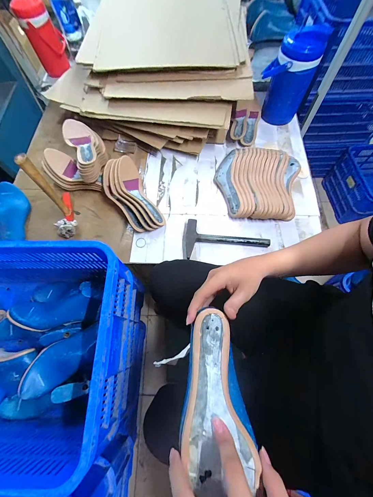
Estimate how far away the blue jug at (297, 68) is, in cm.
70.5
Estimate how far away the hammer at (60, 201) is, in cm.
56.4
